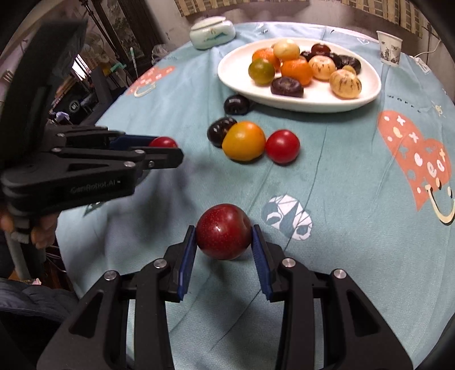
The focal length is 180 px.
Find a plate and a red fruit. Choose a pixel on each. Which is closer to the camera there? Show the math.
Plate: at (261, 95), depth ~ 16.3 cm
Red fruit: at (223, 229), depth ~ 10.3 cm
Comparison: 10.3 < 16.3
Closer: red fruit
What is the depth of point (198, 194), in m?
0.17
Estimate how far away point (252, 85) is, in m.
0.22
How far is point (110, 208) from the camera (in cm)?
19.8
